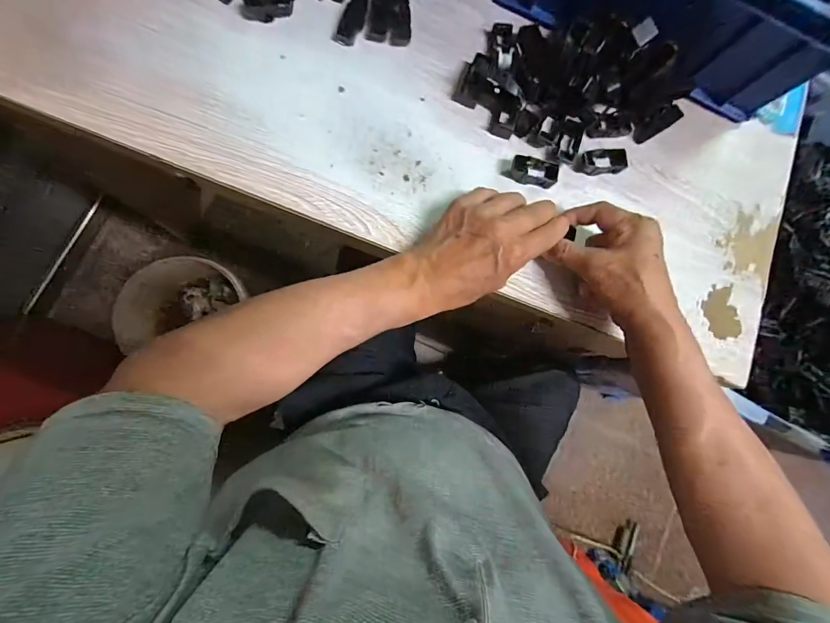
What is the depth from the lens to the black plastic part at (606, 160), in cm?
41.5
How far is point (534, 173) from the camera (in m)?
0.397
